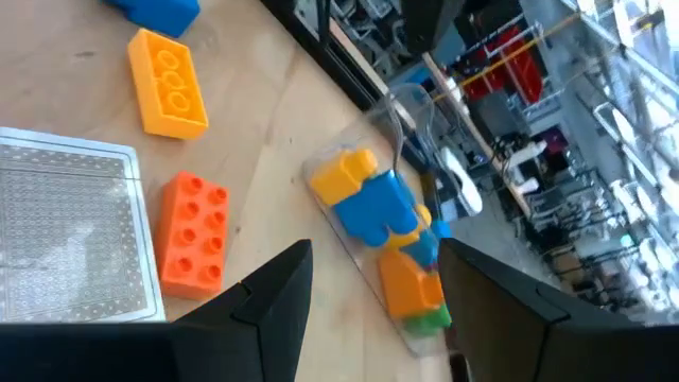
Suppose a detector swapped the horizontal pixel positions of the orange brick at pixel [189, 243] and the green block at pixel [422, 325], with x growing rightward. Would the x-value it gives the orange brick at pixel [189, 243] be too large or too small?
Too large

Would the green block at pixel [422, 325] have to shift right in the image to move horizontally toward the orange brick at pixel [189, 243]?
No

Does reaching the orange brick at pixel [189, 243] with the camera take a longer move than reaching the green block at pixel [422, 325]?
No

